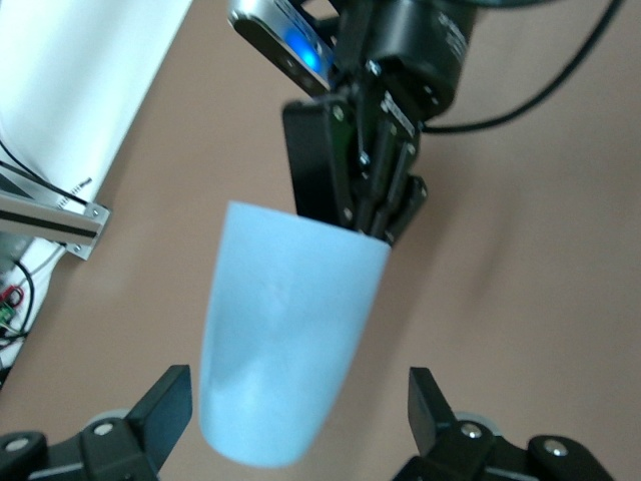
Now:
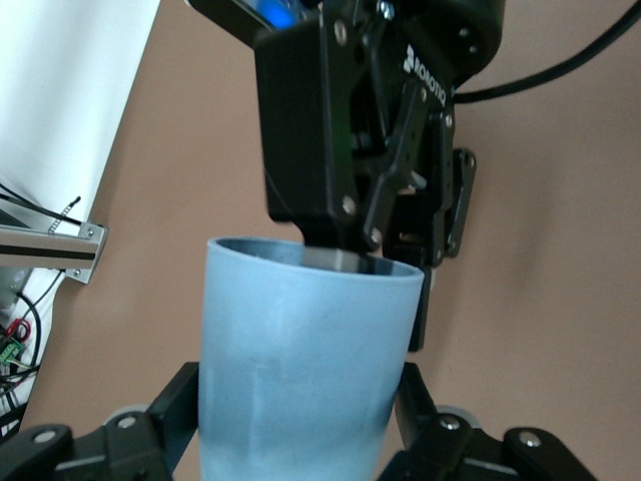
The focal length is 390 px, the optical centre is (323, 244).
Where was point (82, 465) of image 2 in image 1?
on the gripper
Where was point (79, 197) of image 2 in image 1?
[90, 179]
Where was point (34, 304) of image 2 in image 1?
[31, 273]
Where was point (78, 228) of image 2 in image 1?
[84, 208]
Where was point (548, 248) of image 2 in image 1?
[506, 273]
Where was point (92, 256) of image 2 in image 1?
[94, 234]
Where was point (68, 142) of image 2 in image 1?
[83, 126]
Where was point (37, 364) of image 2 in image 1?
[26, 331]
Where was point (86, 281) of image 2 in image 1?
[86, 257]
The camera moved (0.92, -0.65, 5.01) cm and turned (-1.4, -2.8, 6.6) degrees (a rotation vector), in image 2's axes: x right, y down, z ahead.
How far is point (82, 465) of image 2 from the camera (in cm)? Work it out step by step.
Match in image 1: it moves with the camera, so can't triangulate
Depth ≈ 10.1 cm
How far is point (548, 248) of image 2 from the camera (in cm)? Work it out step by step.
Match in image 1: (506, 273)
Lens distortion: small
With the camera's turn undone = (506, 273) rotated by (1.4, 2.8, -6.6) degrees = (531, 241)
Disparity in x = 531 - 548 = -17 px
Pixels from centre = 531 - 323 = 208 px
Depth = (focal length · move right - pixels from centre · move ahead) / disparity = (390 · 0.92 - 208 · 5.01) / (-17) = (358.8 - 1042.08) / (-17) = -683.28 / (-17) = 40.2 cm
